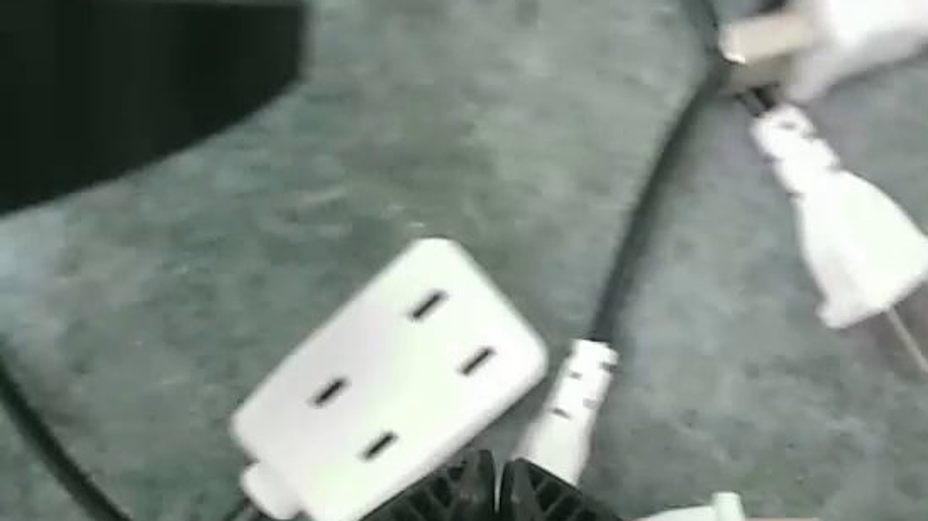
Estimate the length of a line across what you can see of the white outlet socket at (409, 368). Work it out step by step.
Real size ≈ 6.0 cm
Edge pixels: (256, 501), (498, 293)
Size in the image = √((498 − 256)² + (501 − 293)²) = 319 px
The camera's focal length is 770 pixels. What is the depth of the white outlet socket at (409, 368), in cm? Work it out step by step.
Distance from the camera = focal length × real size ÷ size in the image = 770 × 6.0 ÷ 319 = 14.5 cm
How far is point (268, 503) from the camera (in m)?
0.144
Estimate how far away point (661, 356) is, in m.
0.153
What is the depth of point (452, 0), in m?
0.148
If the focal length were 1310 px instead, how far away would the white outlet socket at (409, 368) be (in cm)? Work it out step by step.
Distance from the camera = focal length × real size ÷ size in the image = 1310 × 6.0 ÷ 319 = 24.6 cm
